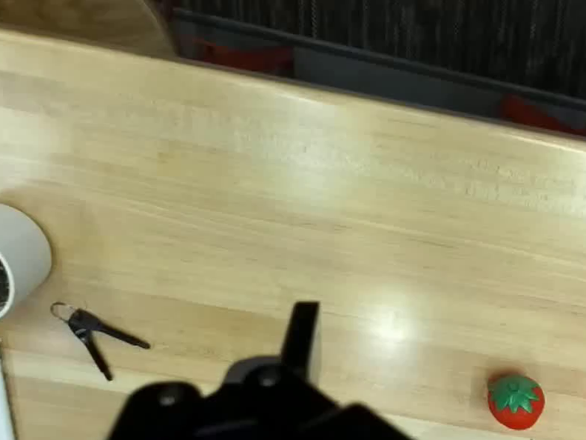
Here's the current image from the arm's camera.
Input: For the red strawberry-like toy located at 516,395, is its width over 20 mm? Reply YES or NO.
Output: YES.
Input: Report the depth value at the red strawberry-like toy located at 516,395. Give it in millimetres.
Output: I'd estimate 430 mm.
